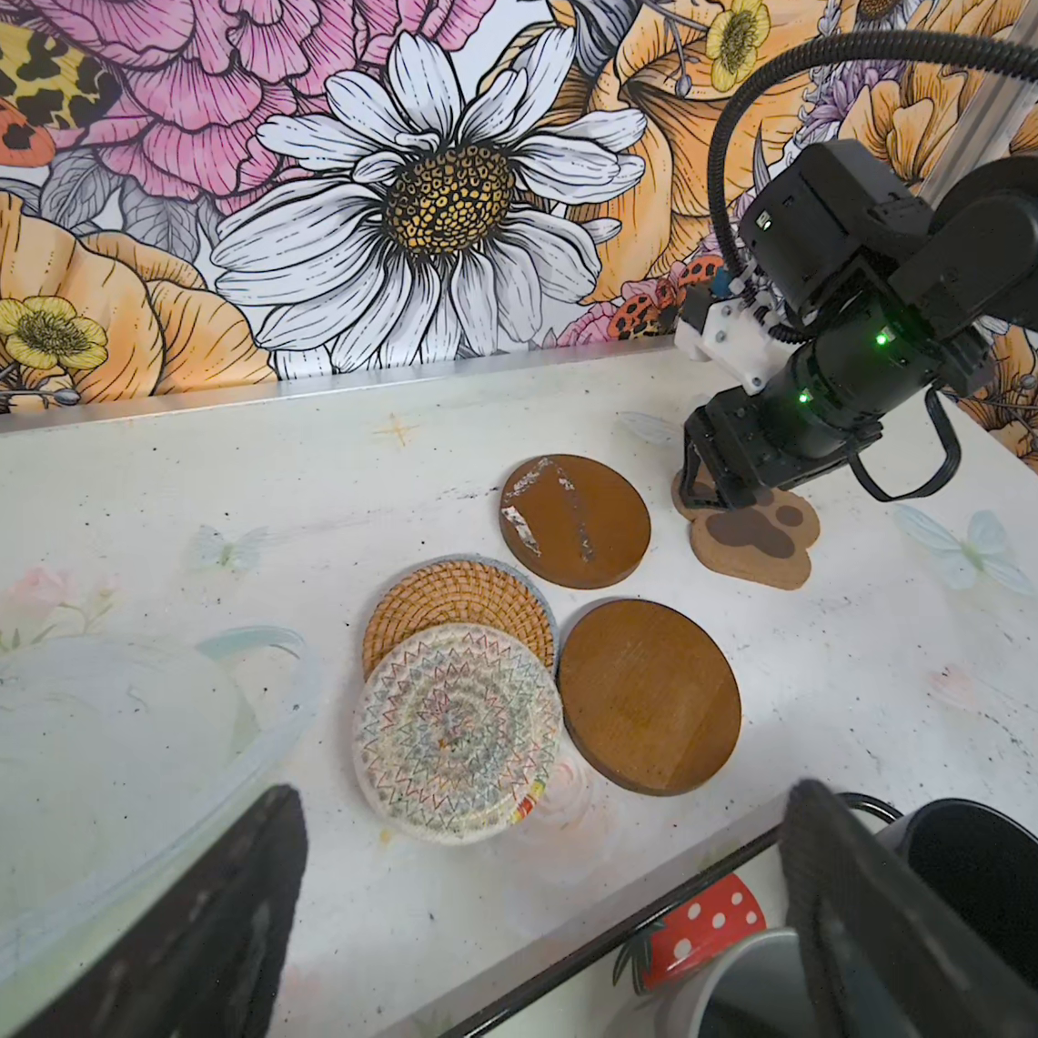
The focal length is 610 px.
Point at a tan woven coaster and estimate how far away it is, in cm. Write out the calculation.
Location: (443, 609)
Edge pixels: (370, 620), (544, 609)
Span in the image = √((544 − 370)² + (620 − 609)²) = 174 px
True span ≈ 10.3 cm
Depth = focal length × true span ÷ span in the image = 610 × 10.3 ÷ 174 = 36.1 cm
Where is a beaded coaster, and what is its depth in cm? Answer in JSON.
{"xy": [457, 740], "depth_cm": 31.4}
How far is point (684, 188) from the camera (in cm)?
55.8
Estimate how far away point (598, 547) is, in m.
0.423
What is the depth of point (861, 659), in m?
0.414
